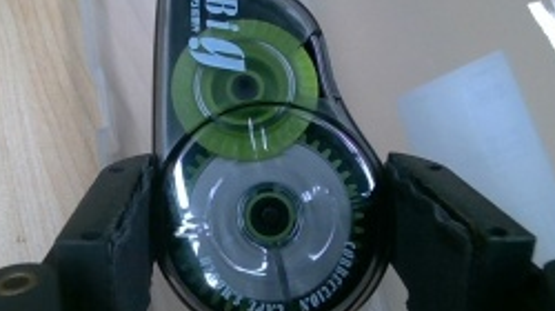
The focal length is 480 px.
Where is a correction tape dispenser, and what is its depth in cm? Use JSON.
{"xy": [258, 165], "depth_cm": 8.8}
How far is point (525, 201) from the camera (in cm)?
17.8
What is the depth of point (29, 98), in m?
0.170
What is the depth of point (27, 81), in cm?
17.2
